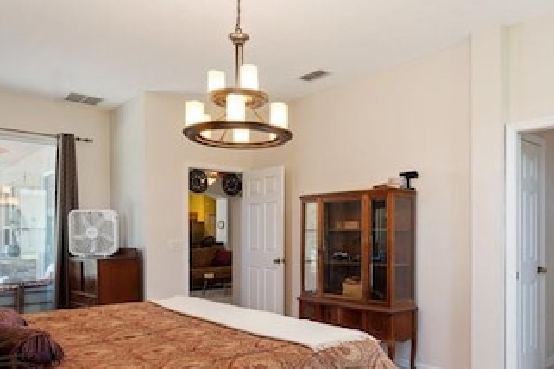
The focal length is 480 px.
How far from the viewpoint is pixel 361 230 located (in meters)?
4.17

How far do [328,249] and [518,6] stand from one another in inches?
96.9

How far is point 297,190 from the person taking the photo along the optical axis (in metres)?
5.49

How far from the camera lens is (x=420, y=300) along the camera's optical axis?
409cm

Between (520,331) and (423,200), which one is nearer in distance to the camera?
(520,331)

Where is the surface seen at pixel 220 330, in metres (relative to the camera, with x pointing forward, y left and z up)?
(2.33, 0.27, -0.73)

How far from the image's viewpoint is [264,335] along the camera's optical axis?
213 cm

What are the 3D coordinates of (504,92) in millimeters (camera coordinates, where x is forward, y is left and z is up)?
(3581, -1712, 674)

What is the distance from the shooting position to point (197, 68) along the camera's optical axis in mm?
4607

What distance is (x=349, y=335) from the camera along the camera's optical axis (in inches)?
82.8

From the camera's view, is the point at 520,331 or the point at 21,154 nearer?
the point at 520,331

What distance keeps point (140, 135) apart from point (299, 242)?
203 cm

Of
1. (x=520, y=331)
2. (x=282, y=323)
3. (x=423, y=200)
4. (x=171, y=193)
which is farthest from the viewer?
(x=171, y=193)

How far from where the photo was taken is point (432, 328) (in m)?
3.96

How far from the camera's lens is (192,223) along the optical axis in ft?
30.2

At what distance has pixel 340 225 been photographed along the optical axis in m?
4.42

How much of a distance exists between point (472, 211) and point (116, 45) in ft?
10.3

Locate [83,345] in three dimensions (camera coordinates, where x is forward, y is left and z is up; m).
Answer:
(2.11, 0.84, -0.72)

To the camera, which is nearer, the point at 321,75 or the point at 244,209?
the point at 321,75

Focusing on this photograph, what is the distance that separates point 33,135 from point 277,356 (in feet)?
15.4

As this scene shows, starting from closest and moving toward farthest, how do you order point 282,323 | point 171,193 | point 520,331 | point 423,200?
1. point 282,323
2. point 520,331
3. point 423,200
4. point 171,193

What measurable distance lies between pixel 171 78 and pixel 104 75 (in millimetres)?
611

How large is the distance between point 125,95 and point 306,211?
2337mm
